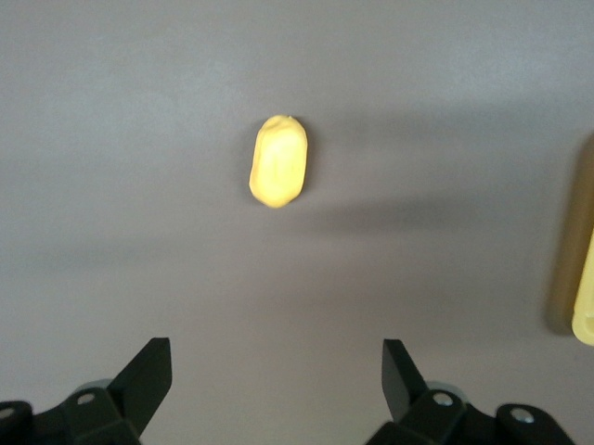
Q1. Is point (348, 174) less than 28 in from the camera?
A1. yes

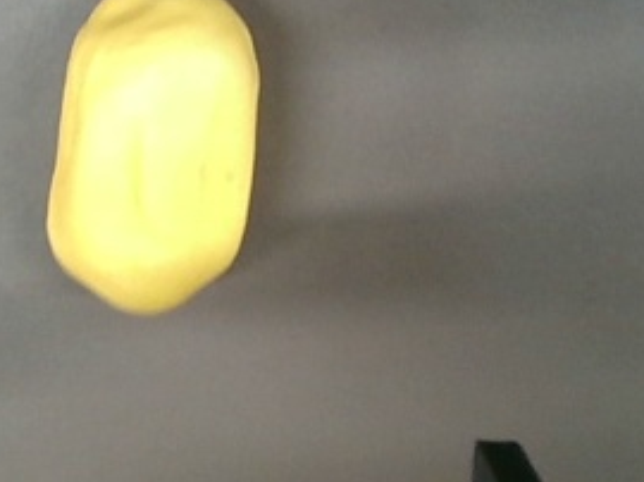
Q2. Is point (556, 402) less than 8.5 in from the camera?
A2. no

